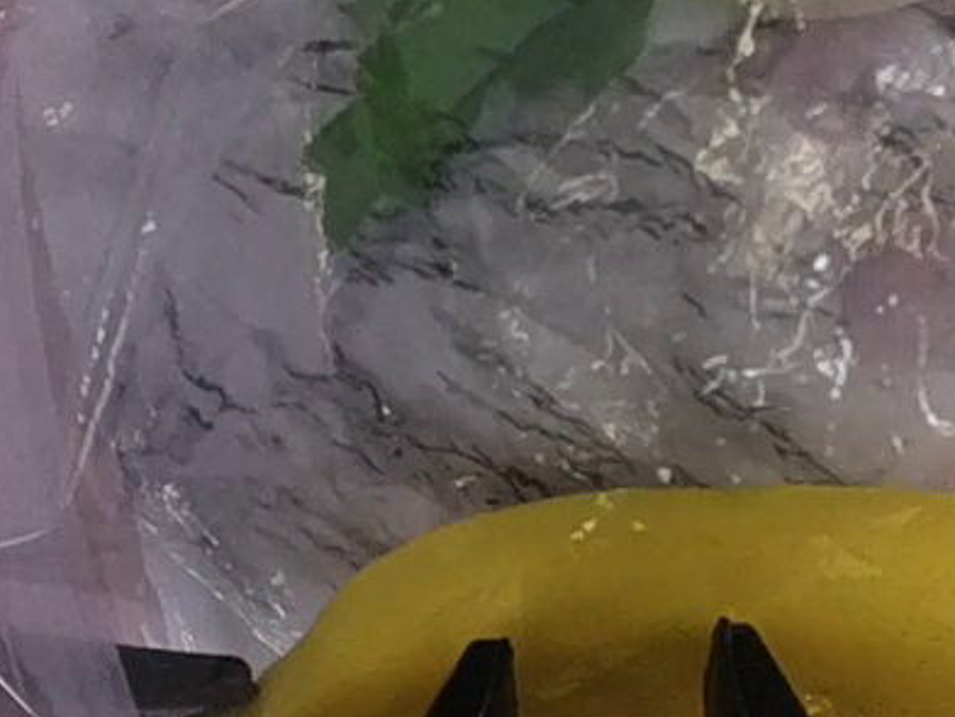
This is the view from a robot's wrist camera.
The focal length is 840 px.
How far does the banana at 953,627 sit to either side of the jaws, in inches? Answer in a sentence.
Compared with the fingertips, the banana at 953,627 sits off to the side by 1.8in to the right.

